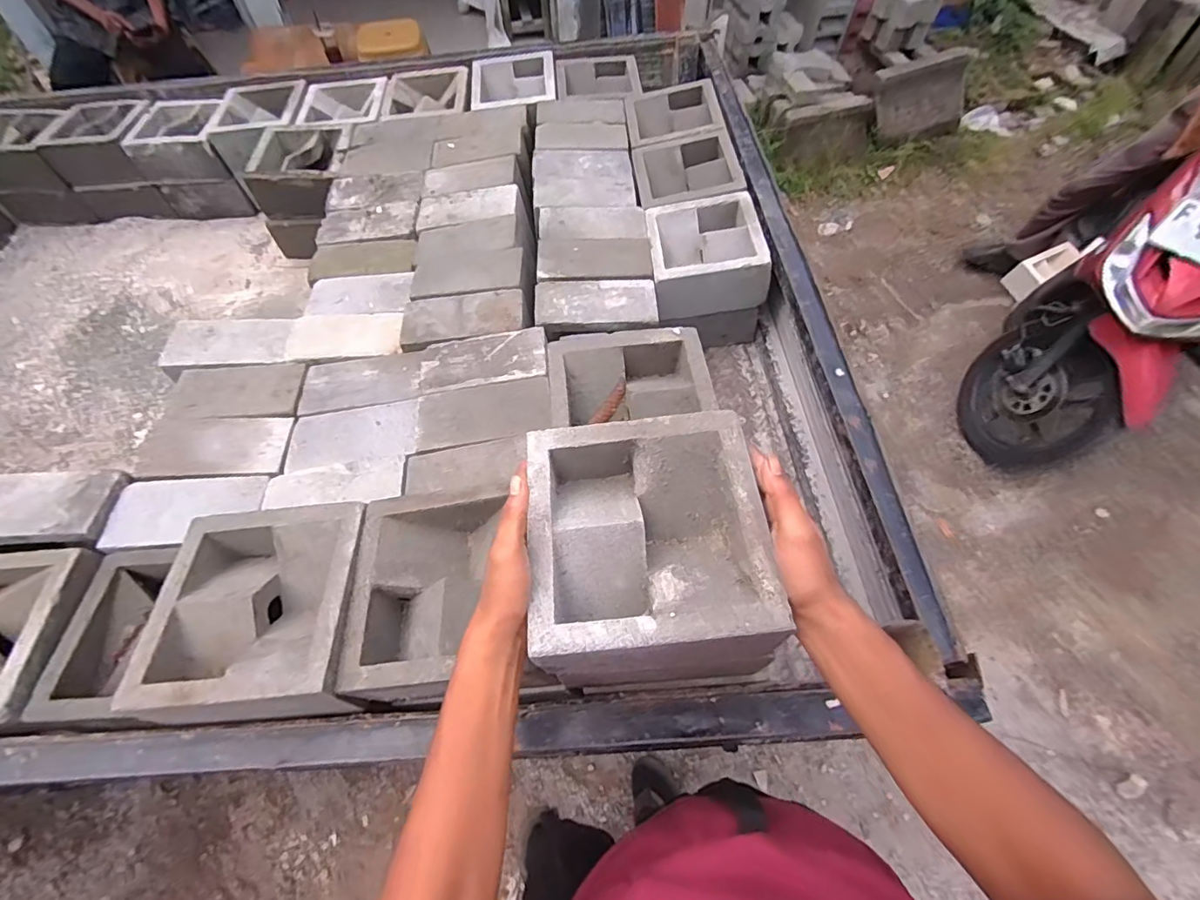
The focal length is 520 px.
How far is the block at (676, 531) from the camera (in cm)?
46.2
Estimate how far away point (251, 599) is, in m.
0.500
